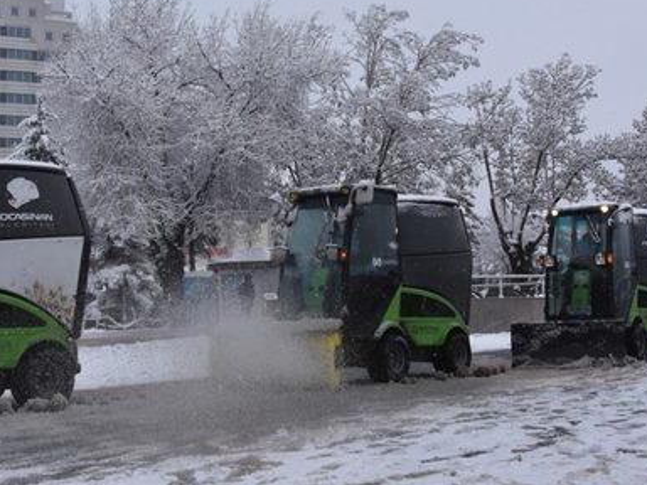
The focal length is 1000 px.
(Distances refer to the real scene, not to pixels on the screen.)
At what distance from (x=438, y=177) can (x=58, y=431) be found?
28.4 metres

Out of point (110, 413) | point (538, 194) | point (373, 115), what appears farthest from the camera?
point (538, 194)

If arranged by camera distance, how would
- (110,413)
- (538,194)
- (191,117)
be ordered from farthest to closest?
(538,194)
(191,117)
(110,413)

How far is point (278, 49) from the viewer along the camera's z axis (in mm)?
30528

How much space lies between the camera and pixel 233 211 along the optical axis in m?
29.3

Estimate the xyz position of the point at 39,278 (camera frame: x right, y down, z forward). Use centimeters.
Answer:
(-327, 42, 1135)

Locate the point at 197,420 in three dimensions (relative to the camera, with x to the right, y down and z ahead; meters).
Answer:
(-1.29, 1.82, 10.25)

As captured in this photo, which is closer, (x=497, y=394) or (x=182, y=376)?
(x=497, y=394)

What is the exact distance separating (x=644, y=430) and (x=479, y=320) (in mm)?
16986

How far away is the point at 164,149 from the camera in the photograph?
90.6ft

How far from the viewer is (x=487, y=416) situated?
1018cm

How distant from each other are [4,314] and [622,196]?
42.1m

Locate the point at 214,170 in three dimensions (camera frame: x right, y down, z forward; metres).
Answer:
(-3.11, -2.05, 28.62)

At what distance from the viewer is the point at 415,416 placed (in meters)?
10.4

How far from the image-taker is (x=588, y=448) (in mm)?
7883

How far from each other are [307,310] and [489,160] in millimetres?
31239

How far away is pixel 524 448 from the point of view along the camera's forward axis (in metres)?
7.90

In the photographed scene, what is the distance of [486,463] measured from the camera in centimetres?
722

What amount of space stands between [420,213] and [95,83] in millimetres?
14963

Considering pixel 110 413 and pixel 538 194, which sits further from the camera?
pixel 538 194

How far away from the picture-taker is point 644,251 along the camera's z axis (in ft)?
62.1

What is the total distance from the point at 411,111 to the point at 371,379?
22.1 m

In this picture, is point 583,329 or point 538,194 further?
point 538,194
